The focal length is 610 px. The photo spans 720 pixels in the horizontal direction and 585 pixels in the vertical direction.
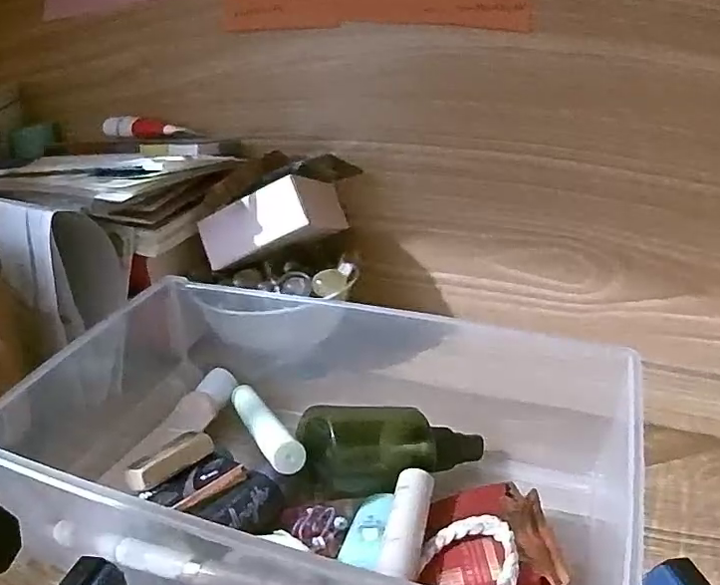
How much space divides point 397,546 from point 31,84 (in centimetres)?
49.7

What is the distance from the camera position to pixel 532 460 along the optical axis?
0.300 meters

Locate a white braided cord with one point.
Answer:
(493, 560)

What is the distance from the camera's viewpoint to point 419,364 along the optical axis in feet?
0.992

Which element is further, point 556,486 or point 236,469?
point 556,486

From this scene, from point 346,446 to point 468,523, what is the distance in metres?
0.059

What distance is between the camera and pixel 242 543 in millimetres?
166

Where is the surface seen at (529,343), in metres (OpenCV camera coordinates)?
(0.078, 0.022, 0.276)

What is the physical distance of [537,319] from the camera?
0.404m

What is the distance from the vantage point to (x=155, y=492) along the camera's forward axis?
0.243 m

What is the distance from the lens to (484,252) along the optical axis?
402mm

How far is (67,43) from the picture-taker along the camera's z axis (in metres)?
0.448

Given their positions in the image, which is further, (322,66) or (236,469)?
(322,66)

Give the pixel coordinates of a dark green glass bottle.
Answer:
(383, 436)

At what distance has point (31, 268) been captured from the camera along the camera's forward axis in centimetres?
32.3

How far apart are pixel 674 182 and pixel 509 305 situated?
139 millimetres

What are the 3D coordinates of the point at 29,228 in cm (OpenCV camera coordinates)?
(-18.8, -4.3, 31.6)

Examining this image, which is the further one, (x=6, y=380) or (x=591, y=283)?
(x=591, y=283)

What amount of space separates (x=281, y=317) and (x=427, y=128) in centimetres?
15.9
